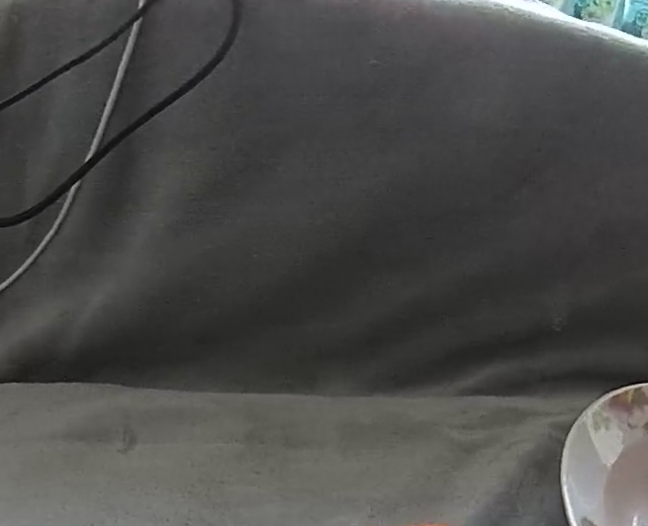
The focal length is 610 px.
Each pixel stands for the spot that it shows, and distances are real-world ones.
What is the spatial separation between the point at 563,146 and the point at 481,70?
0.187 ft

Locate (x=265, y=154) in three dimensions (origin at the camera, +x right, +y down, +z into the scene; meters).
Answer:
(-0.027, -0.049, 0.273)

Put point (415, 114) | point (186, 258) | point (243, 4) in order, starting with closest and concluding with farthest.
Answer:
point (243, 4)
point (415, 114)
point (186, 258)

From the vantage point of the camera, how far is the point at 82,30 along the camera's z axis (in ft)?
0.796

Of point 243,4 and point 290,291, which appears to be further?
point 290,291

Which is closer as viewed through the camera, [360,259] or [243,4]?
[243,4]

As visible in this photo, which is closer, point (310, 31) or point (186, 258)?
point (310, 31)

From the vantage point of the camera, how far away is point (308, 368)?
0.323 meters

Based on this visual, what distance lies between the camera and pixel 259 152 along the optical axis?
272 mm

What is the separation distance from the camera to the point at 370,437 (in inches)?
10.64

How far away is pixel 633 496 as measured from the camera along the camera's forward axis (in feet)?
0.776

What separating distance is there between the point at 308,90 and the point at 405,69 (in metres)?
0.043

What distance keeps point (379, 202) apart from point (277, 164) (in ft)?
0.167

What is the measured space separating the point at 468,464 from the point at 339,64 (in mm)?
188

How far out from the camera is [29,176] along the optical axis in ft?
0.892

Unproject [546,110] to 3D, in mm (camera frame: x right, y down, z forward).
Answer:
(101, -76, 268)

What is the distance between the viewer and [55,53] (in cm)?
24.5

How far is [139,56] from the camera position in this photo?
249 mm

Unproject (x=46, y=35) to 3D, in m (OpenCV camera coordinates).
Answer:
(-0.126, -0.107, 0.242)

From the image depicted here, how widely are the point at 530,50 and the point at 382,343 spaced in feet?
0.554

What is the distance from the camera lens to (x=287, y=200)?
0.282 metres

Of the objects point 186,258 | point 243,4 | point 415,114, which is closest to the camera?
point 243,4

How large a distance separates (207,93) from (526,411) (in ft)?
0.717
